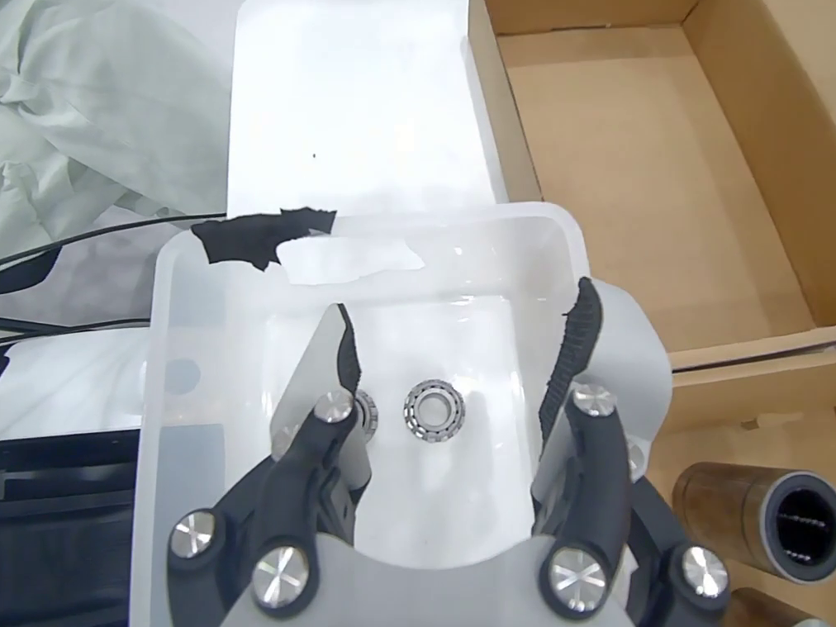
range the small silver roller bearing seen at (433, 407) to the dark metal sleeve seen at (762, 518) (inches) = 7
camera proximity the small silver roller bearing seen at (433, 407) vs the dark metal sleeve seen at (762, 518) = dark metal sleeve
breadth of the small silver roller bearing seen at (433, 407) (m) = 0.04
